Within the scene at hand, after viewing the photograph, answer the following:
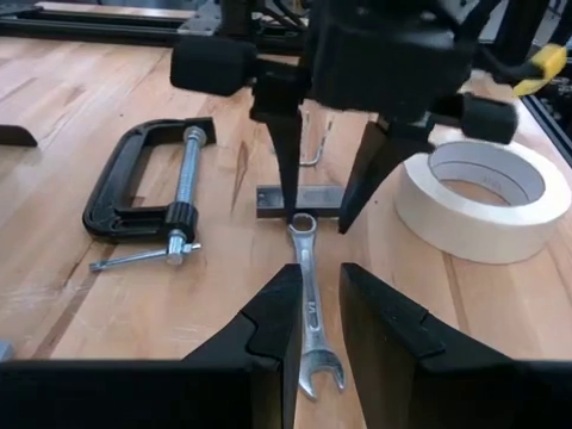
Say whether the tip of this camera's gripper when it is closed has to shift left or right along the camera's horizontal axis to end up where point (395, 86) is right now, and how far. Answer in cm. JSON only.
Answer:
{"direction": "right", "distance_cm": 3.2}

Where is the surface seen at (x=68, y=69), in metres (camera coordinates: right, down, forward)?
(-0.272, -0.181, 0.482)

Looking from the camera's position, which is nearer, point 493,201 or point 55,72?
point 493,201

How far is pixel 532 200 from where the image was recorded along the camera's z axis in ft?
0.905

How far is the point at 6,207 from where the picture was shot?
0.946 ft

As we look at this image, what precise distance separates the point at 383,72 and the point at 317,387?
0.152 meters

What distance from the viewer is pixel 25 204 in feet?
0.960

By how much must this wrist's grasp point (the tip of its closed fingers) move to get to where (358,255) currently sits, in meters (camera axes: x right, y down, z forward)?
(0.039, 0.008, 0.155)

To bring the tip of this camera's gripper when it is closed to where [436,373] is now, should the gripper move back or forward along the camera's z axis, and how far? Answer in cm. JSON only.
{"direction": "back", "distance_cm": 5.7}

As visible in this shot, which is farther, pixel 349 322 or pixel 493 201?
pixel 493 201

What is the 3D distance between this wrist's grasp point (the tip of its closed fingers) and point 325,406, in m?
0.109

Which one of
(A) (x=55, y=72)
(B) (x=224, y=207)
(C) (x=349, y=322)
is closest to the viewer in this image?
(C) (x=349, y=322)

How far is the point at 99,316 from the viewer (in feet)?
0.728

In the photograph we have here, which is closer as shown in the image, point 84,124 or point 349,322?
point 349,322

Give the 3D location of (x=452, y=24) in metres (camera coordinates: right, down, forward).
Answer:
(0.070, -0.080, 0.161)

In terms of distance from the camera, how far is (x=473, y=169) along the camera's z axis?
12.59 inches

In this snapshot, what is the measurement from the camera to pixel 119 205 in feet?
0.913

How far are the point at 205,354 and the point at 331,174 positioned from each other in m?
0.284

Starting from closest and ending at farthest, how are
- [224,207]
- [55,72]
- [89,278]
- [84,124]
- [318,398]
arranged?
[318,398] → [89,278] → [224,207] → [84,124] → [55,72]

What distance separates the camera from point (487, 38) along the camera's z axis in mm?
565

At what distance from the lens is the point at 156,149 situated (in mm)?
352

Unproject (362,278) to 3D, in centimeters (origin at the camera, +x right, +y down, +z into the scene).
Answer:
(1.9, 1.6, 9.4)

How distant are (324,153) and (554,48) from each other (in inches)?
7.79

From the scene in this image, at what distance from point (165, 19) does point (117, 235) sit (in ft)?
1.480

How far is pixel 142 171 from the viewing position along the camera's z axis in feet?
1.068

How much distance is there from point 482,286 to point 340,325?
0.326ft

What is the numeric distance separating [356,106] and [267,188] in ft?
0.486
